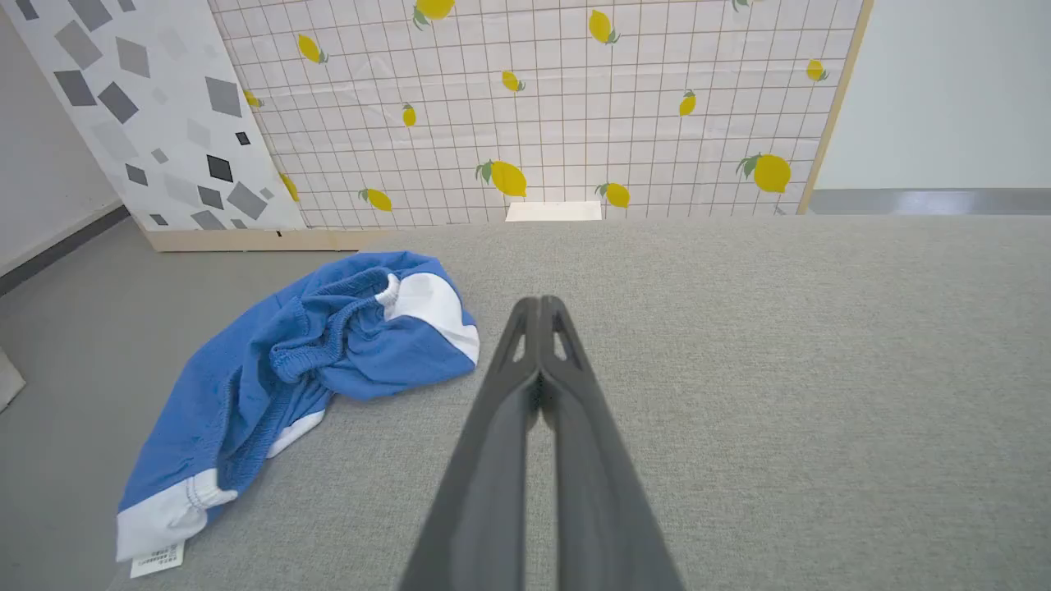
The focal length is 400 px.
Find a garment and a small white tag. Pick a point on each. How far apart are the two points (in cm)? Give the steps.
Garment: at (363, 333), depth ≈ 27.4 cm
Small white tag: at (166, 559), depth ≈ 20.6 cm
Offset in the image plane ≈ 14.7 cm
Depth offset = 27.4 - 20.6 = 6.8 cm
Straight-line distance = √(offset in the image plane² + depth offset²) = √(14.7² + 6.8²) = 16.2 cm
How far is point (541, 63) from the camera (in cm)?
77.9
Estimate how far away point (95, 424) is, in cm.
73.1
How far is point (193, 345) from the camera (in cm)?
88.1
